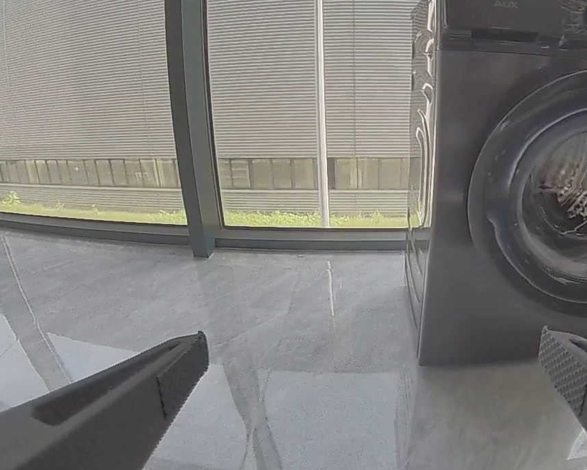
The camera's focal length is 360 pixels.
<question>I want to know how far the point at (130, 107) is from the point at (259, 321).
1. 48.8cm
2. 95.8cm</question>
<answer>2.</answer>
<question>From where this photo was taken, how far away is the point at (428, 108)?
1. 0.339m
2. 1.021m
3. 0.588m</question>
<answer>3.</answer>
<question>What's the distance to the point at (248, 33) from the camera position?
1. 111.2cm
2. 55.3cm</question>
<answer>1.</answer>
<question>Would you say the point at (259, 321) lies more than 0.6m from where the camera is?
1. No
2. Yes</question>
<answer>2.</answer>
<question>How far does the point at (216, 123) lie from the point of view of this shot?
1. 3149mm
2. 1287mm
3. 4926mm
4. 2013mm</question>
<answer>2.</answer>
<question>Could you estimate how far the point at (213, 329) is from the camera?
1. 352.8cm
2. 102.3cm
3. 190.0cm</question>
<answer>2.</answer>
